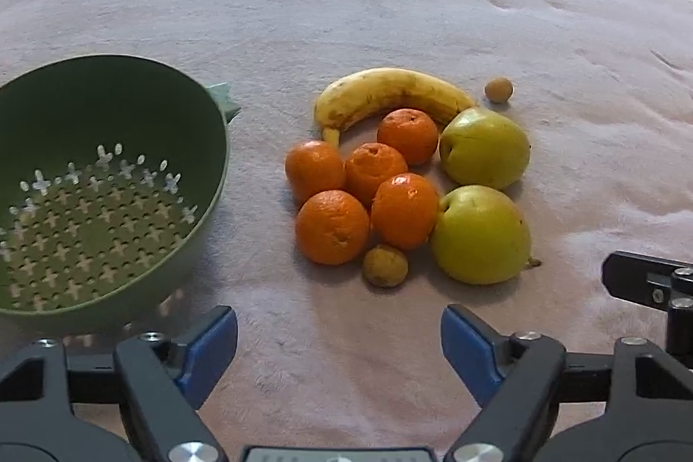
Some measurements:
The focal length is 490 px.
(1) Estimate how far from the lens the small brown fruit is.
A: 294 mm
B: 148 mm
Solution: A
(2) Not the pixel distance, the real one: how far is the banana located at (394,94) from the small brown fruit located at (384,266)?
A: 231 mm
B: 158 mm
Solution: B
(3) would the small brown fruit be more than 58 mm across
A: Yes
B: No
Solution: B
